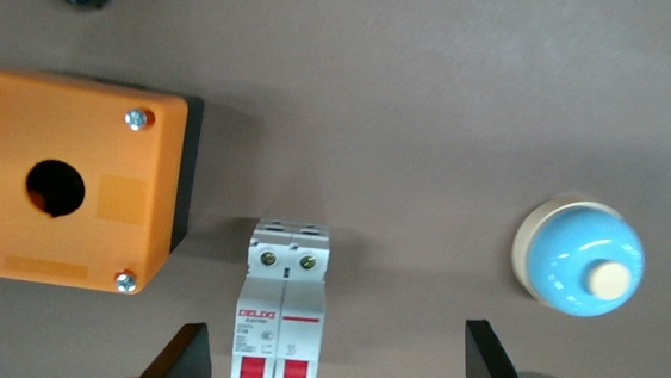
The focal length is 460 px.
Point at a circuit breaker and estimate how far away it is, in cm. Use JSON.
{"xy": [278, 316], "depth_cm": 18.6}
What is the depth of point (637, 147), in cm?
25.4
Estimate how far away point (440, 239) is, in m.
0.254
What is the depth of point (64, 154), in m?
0.166
